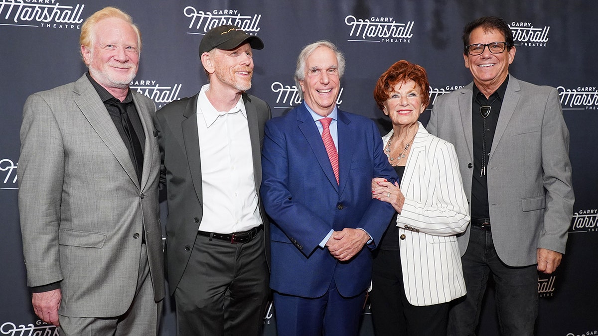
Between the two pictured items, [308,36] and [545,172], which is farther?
[308,36]

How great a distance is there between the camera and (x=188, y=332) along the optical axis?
2488 millimetres

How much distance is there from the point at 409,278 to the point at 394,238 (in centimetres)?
23

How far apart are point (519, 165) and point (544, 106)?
14.6 inches

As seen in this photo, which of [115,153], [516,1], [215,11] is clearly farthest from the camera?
[516,1]

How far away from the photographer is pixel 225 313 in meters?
2.61

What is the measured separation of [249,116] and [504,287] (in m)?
1.79

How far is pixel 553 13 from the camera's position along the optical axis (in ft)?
13.0

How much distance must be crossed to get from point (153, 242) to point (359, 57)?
6.82ft

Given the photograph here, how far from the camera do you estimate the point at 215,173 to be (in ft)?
8.16

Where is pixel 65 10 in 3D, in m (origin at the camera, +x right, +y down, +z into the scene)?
(-1.49, -1.00, 3.03)

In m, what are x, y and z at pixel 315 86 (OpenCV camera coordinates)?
(0.09, -0.43, 2.52)

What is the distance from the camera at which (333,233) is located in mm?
2363

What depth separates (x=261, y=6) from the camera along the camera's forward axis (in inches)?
132

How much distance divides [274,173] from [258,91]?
1.16m

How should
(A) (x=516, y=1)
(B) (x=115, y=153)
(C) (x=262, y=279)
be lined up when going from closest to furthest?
(B) (x=115, y=153)
(C) (x=262, y=279)
(A) (x=516, y=1)

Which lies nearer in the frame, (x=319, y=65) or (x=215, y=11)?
(x=319, y=65)

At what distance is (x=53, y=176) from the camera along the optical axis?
6.88ft

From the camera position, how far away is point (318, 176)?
2414 mm

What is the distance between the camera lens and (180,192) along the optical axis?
2.46m

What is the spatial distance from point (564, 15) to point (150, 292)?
3871 millimetres

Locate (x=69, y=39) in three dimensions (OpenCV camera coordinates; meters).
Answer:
(-1.47, -0.83, 3.05)
